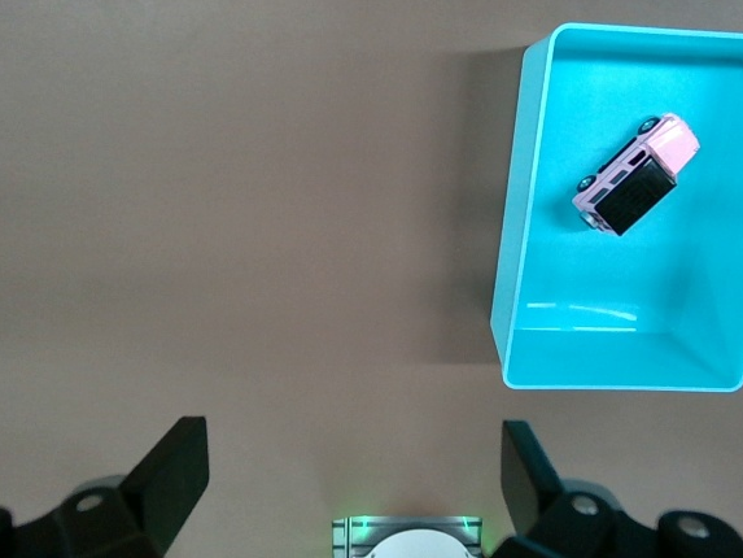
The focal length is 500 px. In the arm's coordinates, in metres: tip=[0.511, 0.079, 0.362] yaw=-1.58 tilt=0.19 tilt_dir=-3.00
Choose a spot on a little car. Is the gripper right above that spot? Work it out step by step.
Little car: pixel (629, 184)
Spot straight below the gripper: (367, 200)
Gap right in the image: about 0.246 m
Gap up in the image: about 0.022 m
Image right, in the arm's axes = (cos(yaw), sin(yaw)) = (cos(-1.58), sin(-1.58)) = (-0.009, -1.000)
Image up, in the arm's axes = (-sin(yaw), cos(yaw)) = (1.000, -0.009)
Move = gap right * image right + gap up * image up = 0.246 * (-0.009, -1.000) + 0.022 * (1.000, -0.009) = (0.020, -0.246) m
Target = tip + move = (0.511, 0.079) + (0.020, -0.246) = (0.531, -0.167) m
Distance to move = sqrt(0.020^2 + (-0.246)^2) = 0.247 m
Lined up (within 0.02 m)? 0.247 >= 0.02, so no
